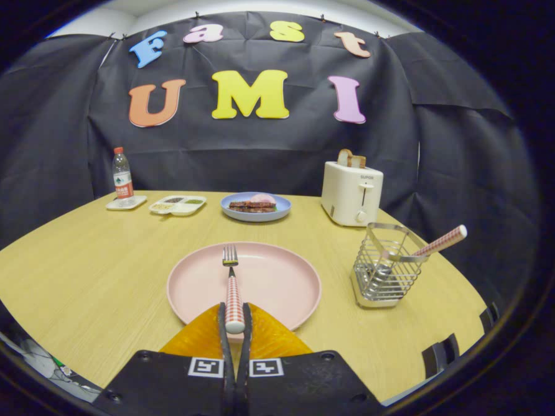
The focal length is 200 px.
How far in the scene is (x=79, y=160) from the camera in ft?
1.879

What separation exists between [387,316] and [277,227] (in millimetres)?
339

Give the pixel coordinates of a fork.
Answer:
[232, 289]

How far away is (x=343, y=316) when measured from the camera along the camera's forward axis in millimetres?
220

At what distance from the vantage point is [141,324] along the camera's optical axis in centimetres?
15.4

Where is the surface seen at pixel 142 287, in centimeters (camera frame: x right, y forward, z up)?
(-19.0, 21.7, -13.2)

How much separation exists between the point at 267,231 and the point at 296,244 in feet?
0.277

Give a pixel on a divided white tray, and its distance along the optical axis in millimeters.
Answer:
(178, 206), 525 millimeters

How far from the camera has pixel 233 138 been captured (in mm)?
791

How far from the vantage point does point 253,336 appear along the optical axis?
0.087 m

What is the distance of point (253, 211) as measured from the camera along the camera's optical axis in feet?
1.677

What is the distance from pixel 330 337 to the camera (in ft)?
0.604

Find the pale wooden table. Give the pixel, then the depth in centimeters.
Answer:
(88, 281), 18.5 centimeters

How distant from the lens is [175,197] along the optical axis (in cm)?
60.8

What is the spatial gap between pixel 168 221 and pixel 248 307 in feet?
1.367

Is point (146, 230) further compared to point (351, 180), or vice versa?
point (351, 180)

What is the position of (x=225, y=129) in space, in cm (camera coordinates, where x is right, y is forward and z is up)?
(-20.7, 77.5, 39.1)

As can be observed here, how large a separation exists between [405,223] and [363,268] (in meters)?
0.928

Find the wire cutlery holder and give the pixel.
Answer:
(384, 269)

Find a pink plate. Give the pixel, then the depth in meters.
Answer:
[275,289], 0.256 meters

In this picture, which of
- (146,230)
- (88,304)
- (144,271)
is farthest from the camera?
(146,230)

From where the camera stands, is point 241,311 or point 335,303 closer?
point 241,311

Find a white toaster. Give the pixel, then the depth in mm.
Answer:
[351, 191], 482 mm
